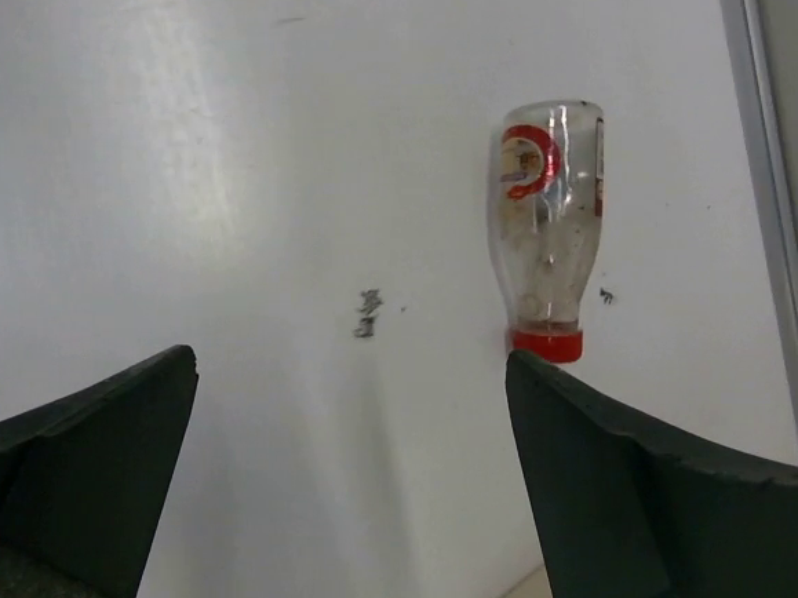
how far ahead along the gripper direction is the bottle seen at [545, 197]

0.152m

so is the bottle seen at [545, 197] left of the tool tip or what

No

